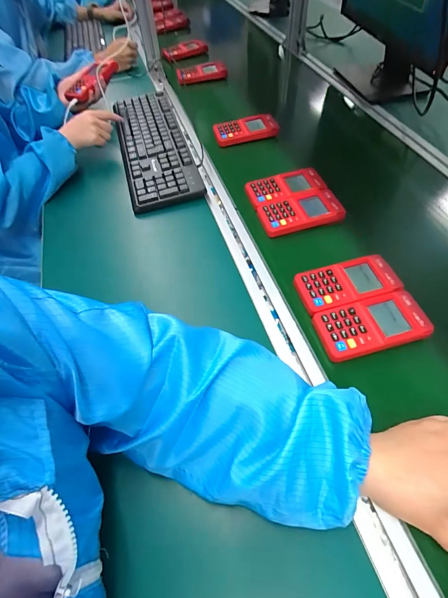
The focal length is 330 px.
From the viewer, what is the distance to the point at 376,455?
30.4 centimetres

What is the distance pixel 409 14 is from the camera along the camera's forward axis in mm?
672

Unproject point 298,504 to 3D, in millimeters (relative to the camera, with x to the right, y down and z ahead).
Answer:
(66, 182, 295)

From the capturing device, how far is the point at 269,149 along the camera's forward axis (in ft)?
3.881

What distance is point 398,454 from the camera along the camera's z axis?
0.989ft

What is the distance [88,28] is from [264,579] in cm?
176.9

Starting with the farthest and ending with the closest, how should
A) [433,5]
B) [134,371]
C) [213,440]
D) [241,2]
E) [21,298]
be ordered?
[241,2], [433,5], [213,440], [134,371], [21,298]

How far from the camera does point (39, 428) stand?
0.219m

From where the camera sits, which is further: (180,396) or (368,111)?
(368,111)

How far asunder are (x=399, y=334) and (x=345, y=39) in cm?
106.2

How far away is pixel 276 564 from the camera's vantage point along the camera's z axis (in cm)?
34.8

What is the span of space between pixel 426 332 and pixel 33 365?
42.6 cm

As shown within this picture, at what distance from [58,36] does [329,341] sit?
165.3cm

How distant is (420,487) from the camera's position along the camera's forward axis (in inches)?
11.09

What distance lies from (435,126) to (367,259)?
0.524 meters

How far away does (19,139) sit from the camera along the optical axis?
835 millimetres

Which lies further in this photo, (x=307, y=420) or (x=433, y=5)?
(x=433, y=5)

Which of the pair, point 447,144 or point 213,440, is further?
point 447,144

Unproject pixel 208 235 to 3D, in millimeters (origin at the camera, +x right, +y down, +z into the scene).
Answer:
(-42, -175, 914)

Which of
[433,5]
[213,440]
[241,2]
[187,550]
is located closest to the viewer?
[213,440]

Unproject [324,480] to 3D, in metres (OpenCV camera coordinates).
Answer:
(0.092, 0.166, 0.304)

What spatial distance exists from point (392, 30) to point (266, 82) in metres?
0.785

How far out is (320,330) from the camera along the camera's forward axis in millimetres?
435
